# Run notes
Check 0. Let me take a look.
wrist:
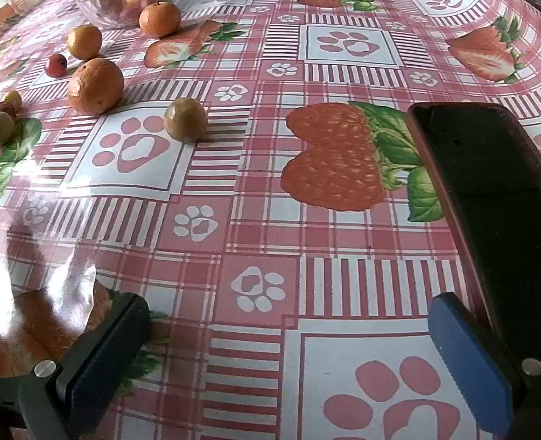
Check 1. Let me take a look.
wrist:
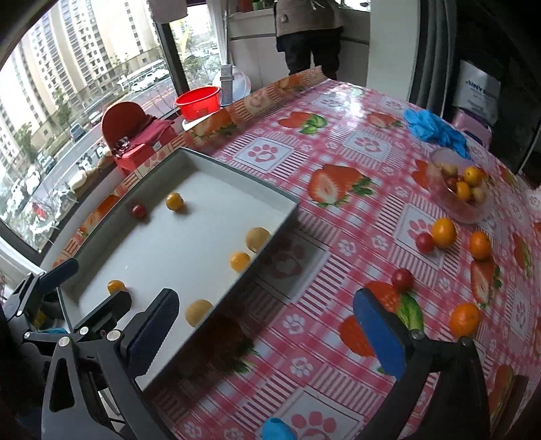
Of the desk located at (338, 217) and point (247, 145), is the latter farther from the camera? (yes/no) yes
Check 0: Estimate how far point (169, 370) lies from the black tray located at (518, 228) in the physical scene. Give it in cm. 15.4
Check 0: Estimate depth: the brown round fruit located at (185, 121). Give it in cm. 15.6
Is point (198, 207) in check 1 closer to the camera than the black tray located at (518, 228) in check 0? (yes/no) no
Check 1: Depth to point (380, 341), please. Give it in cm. 7.4
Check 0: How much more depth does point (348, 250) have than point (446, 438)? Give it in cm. 4.5
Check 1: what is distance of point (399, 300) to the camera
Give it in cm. 16.8
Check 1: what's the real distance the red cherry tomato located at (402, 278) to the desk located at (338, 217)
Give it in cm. 10.2
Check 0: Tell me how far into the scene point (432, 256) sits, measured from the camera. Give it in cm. 12.5
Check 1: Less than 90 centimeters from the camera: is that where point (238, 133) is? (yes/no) yes
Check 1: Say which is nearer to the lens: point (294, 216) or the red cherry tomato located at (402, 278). red cherry tomato located at (402, 278)
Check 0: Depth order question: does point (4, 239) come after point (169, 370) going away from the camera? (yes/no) yes
